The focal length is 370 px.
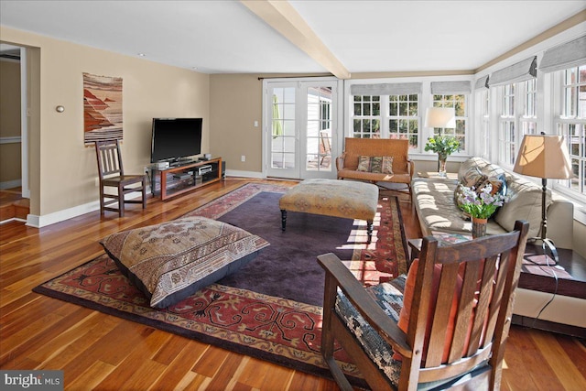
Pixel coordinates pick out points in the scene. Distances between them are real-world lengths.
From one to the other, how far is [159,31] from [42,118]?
5.60 feet

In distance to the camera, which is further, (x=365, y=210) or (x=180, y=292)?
(x=365, y=210)

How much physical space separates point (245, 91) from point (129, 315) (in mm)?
5973

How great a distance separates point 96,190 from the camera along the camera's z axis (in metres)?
5.06

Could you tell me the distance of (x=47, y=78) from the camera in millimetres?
4234

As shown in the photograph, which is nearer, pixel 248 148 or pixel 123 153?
pixel 123 153

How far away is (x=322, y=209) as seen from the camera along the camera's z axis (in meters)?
3.92

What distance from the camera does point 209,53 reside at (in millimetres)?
5242

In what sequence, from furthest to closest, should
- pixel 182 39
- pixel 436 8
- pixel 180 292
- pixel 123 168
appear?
1. pixel 123 168
2. pixel 182 39
3. pixel 436 8
4. pixel 180 292

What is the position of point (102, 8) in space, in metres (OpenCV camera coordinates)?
(-1.67, -1.63, 3.20)

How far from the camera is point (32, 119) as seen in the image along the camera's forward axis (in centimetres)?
423

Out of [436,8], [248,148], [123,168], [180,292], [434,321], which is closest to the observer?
[434,321]

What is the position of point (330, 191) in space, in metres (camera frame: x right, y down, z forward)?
(0.43, -0.04, 4.13)

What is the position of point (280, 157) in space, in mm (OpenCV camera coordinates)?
(-258, -783, 7648)

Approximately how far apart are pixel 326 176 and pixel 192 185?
261 centimetres

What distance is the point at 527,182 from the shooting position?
313 centimetres

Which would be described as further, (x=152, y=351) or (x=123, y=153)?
(x=123, y=153)

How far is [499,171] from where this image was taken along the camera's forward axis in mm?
3668

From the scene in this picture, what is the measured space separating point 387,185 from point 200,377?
552cm

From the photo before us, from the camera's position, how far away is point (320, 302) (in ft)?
8.34

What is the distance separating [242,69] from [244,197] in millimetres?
2546

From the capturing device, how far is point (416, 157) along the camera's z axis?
677 cm

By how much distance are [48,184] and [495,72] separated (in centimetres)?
586
